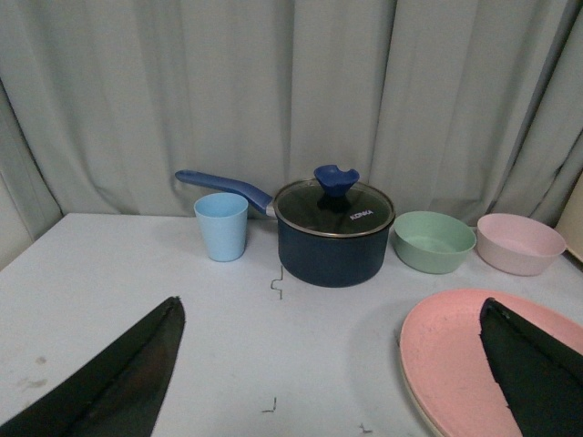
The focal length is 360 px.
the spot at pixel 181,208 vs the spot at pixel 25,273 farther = The spot at pixel 181,208.
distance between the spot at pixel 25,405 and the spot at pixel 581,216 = 0.756 meters.
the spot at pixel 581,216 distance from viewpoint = 0.553 meters.
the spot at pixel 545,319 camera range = 0.419 meters.
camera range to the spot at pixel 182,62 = 0.494 meters.
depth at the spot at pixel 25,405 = 0.347 meters.
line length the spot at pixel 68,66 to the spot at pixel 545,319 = 0.693 meters.
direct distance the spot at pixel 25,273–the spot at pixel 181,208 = 0.245 meters.
